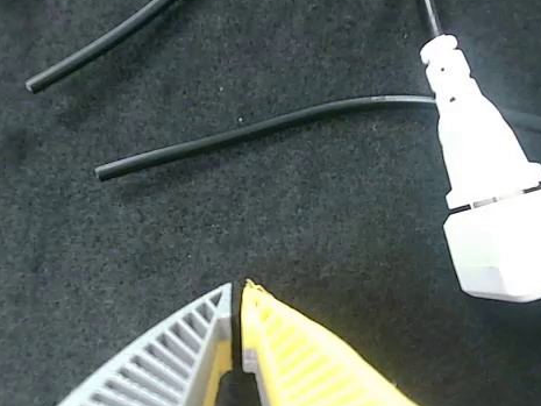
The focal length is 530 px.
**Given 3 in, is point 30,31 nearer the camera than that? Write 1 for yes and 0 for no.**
0

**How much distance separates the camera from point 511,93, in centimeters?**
Point 511,93 sits 14.1 cm from the camera.

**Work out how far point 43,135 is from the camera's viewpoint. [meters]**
The estimated depth of point 43,135 from the camera is 0.139 m.

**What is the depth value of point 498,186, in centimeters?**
The camera is separated from point 498,186 by 11.5 cm.

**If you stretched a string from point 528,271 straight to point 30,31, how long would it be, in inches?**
A straight line from point 528,271 to point 30,31 would be 5.3 in long.

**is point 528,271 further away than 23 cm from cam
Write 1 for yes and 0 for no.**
0

